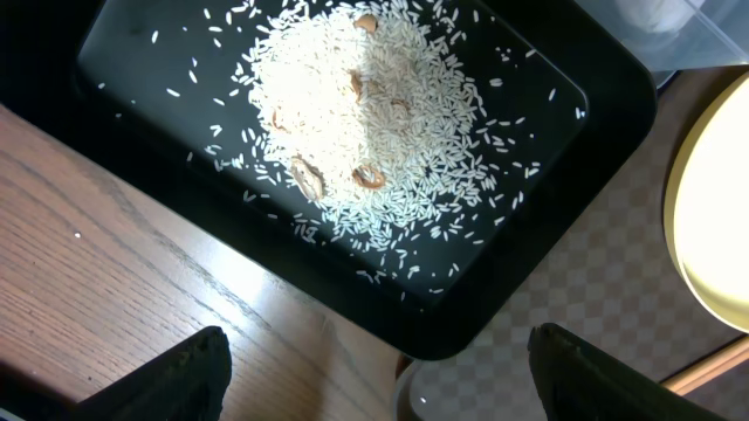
Q1. Right or left: which way to slide the gripper toward the yellow plate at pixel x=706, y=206?
A1. right

Q2. from the fingertips, is the black tray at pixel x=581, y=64 under 30 cm away
Reply YES or NO.
A2. YES

